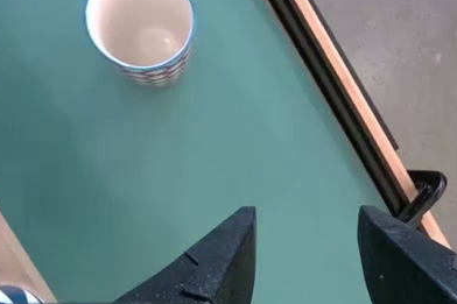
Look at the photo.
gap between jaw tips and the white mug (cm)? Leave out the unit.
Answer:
32.8
